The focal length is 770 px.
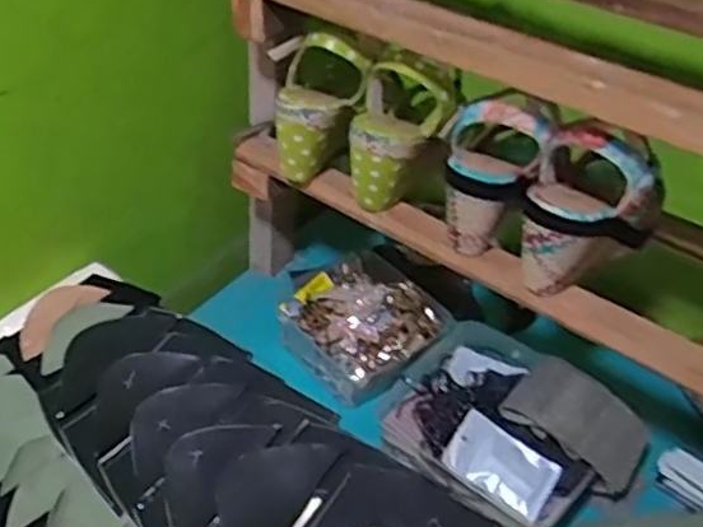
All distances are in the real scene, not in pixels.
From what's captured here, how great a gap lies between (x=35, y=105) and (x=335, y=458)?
0.42 m

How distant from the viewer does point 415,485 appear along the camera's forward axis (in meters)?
0.64

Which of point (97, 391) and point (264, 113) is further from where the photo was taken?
point (264, 113)

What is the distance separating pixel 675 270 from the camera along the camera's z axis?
0.96 m

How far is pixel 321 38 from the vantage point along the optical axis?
2.318 ft

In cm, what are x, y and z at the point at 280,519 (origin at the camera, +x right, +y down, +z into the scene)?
(-5.8, 20.8, 61.6)

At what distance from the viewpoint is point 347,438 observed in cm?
66.1

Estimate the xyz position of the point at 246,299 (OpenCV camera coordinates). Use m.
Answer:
(-0.142, 0.049, 1.024)

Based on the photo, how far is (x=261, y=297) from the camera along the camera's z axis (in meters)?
1.01

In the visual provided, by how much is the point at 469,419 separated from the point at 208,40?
48.4 cm

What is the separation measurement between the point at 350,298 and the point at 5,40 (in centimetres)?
46.3

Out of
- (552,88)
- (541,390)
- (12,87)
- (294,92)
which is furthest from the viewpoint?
(541,390)

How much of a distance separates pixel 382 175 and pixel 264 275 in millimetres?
372

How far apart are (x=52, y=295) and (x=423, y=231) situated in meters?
0.38

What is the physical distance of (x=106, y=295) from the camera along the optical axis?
2.505 ft

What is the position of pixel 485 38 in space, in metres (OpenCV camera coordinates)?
(0.098, -0.169, 0.602)

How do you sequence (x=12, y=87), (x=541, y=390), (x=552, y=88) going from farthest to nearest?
(x=541, y=390)
(x=12, y=87)
(x=552, y=88)

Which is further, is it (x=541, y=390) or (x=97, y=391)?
(x=541, y=390)

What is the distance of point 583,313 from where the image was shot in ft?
2.23

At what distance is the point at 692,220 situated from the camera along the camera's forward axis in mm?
812

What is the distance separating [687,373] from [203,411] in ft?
1.29

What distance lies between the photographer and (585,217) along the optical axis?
0.62 meters

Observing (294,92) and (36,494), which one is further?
(294,92)
